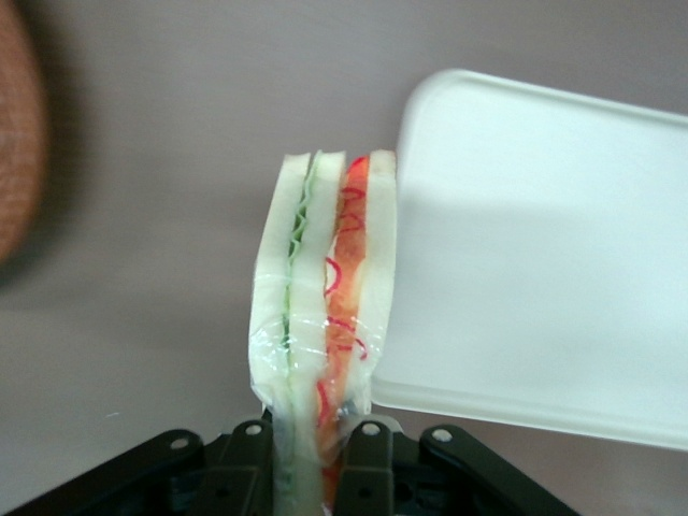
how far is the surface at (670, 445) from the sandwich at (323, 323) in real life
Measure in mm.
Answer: Straight line: 428 millimeters.
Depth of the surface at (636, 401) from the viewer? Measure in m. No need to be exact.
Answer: I'd estimate 0.37 meters.
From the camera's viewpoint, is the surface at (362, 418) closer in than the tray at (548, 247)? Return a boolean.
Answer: True
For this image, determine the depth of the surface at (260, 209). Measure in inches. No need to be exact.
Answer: The surface at (260, 209) sits about 12 inches away.
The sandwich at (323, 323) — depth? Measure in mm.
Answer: Around 121 millimeters.
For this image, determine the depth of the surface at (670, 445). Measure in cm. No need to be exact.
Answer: Maybe 38 centimeters.
